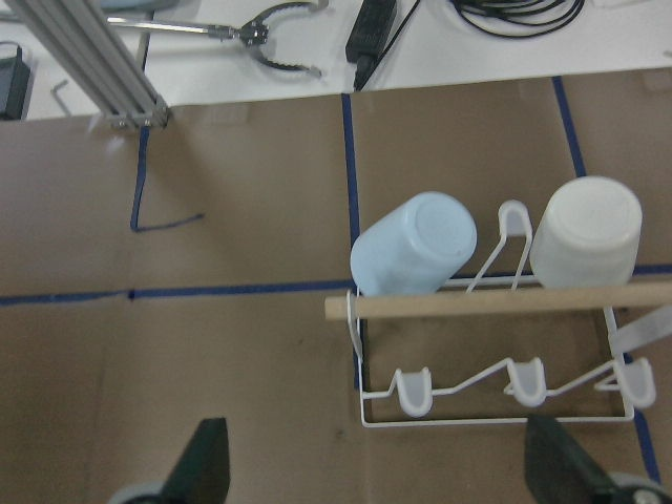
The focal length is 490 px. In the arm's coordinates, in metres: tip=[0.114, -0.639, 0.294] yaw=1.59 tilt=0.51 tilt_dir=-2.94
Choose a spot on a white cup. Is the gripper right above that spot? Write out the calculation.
White cup: pixel (418, 246)
Spot straight below the gripper: (389, 441)
Offset right in the picture ≈ 0.029 m
Offset up in the picture ≈ 0.119 m
Picture right, in the arm's axes = (cos(yaw), sin(yaw)) = (cos(1.59), sin(1.59)) = (-0.019, 1.000)
Picture up, in the arm's axes = (-sin(yaw), cos(yaw)) = (-1.000, -0.019)
Move = offset right · picture right + offset up · picture up = 0.029 · (-0.019, 1.000) + 0.119 · (-1.000, -0.019) = (-0.120, 0.027) m
Target = tip + move = (0.114, -0.639) + (-0.120, 0.027) = (-0.006, -0.612) m
Distance to move = √((-0.120)² + 0.027²) = 0.123 m
Lined up (within 0.02 m)? 0.123 ≥ 0.02, so no
